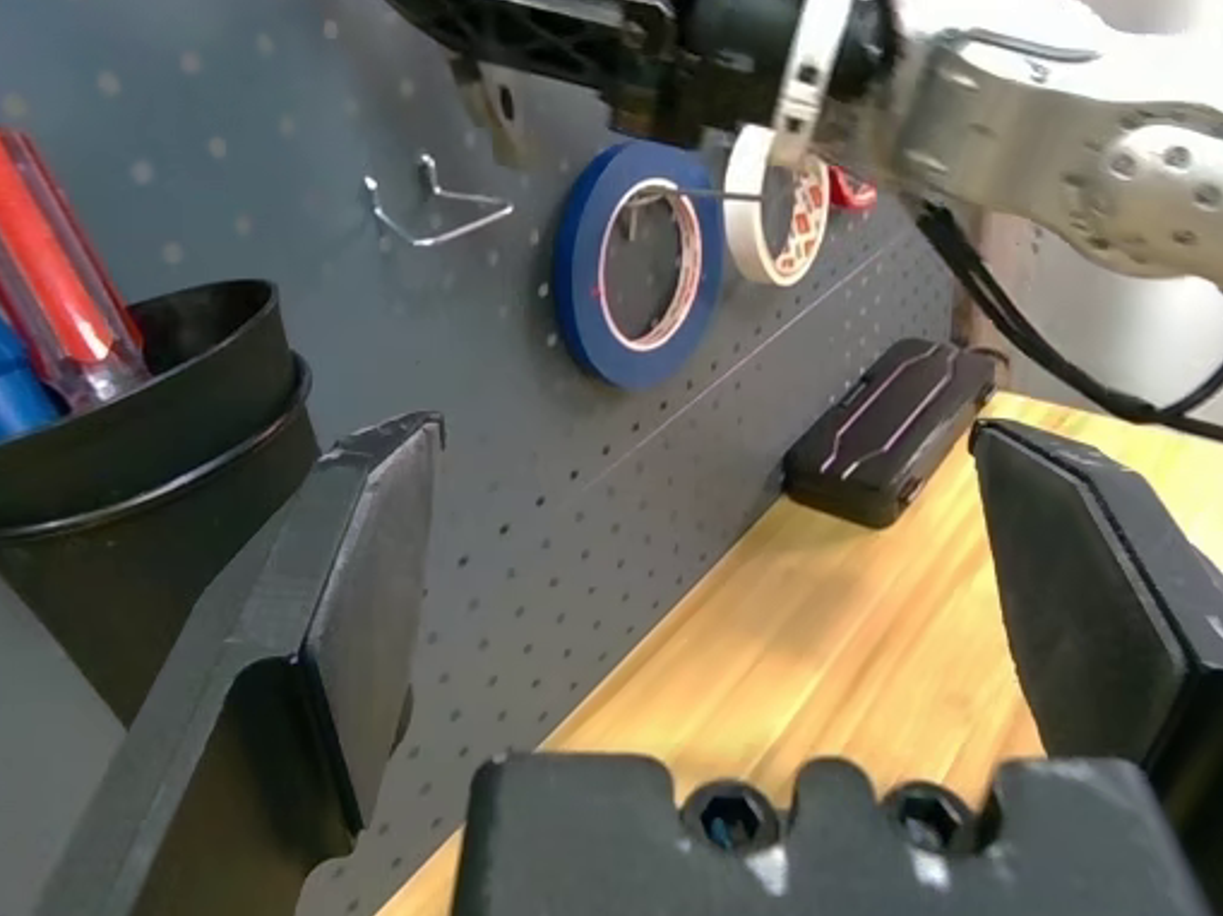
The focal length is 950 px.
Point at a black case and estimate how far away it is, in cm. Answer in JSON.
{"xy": [868, 455], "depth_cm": 62.5}
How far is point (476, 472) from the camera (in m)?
0.404
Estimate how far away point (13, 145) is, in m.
0.226
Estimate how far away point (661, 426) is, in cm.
50.9
